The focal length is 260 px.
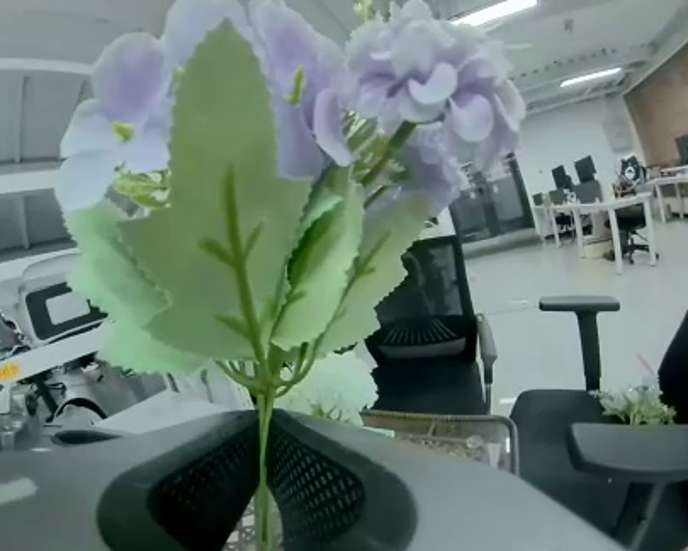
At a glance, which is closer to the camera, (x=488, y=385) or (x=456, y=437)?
(x=456, y=437)

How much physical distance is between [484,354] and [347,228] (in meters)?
0.816

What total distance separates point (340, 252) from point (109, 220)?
82 millimetres

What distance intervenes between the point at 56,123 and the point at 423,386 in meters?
1.813

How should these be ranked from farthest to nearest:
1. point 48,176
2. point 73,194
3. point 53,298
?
point 53,298, point 48,176, point 73,194

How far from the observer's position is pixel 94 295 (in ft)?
0.207

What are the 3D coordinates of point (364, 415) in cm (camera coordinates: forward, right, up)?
(58.3, 6.2, -33.3)

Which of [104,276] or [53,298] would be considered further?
[53,298]

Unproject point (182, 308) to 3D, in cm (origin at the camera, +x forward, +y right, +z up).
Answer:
(6.9, -5.0, -1.0)

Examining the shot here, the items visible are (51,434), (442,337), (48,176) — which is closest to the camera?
(51,434)

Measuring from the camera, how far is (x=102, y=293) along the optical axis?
0.210ft

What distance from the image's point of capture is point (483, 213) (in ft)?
14.031

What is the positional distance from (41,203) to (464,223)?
4.964 meters

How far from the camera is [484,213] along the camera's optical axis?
4276 millimetres

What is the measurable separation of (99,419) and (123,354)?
135.0 centimetres

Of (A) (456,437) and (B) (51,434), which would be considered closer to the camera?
(B) (51,434)

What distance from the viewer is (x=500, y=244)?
13.764 feet

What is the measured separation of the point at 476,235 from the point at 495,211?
502mm

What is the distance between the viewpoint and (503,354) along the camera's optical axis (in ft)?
6.226

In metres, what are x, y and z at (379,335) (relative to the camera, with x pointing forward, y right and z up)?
(1.192, 0.169, -0.274)

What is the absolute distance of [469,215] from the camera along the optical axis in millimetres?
4342

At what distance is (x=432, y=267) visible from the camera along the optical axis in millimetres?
1124

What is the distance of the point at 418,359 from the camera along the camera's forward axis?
117.3 cm
